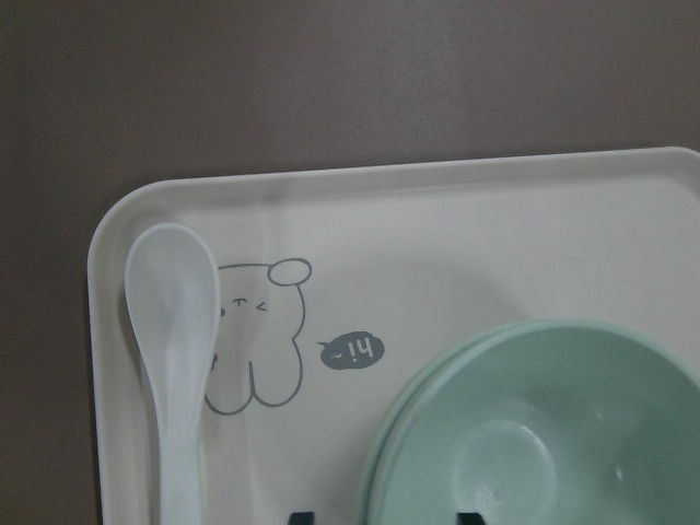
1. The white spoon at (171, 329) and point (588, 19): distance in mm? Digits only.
261
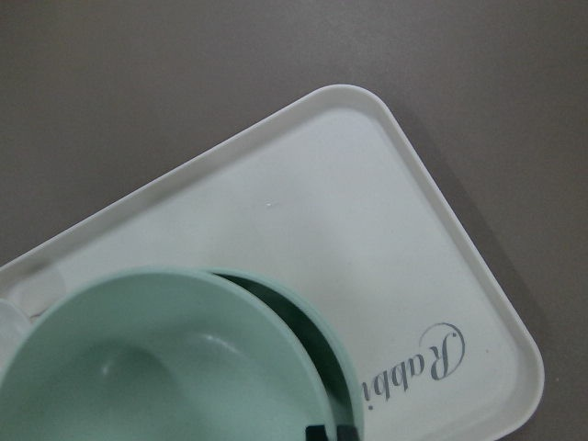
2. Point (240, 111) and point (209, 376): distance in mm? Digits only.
169
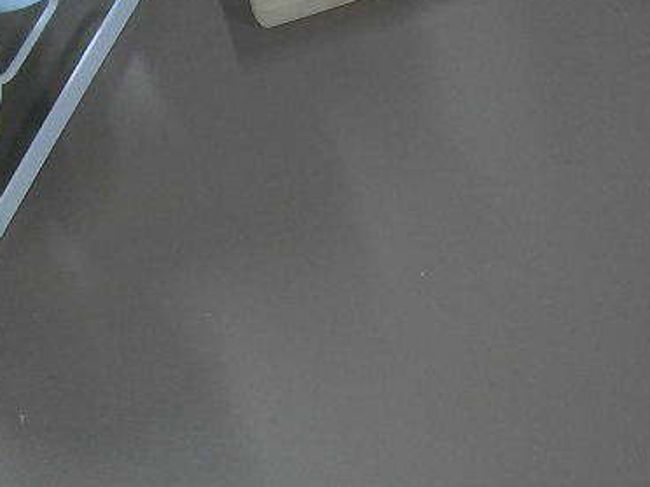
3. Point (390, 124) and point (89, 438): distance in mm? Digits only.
180
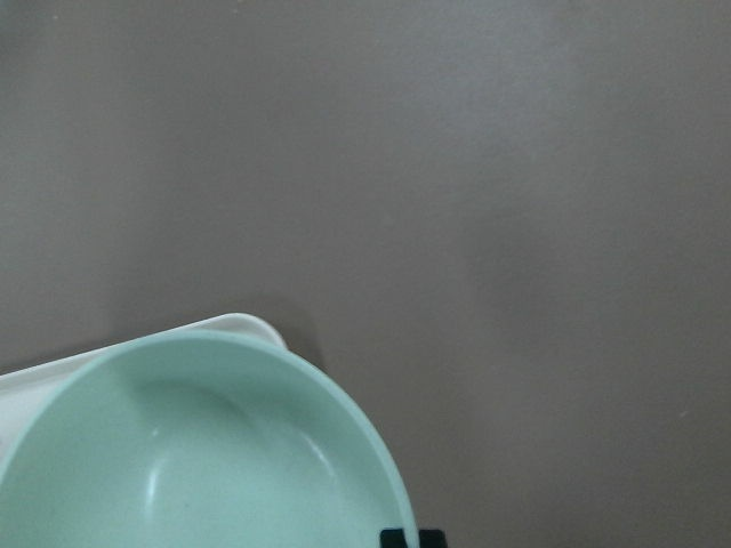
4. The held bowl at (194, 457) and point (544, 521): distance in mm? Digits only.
193
